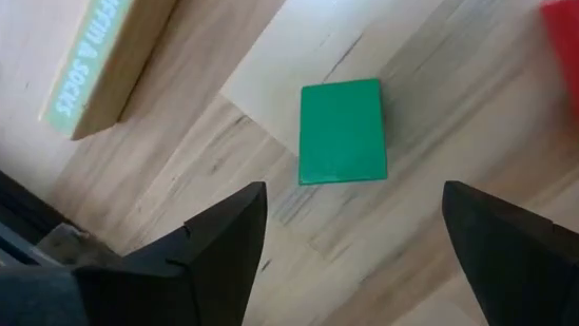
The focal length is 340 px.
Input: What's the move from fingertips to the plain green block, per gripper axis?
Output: 0.3 cm left, then 1.6 cm up, then 2.0 cm forward
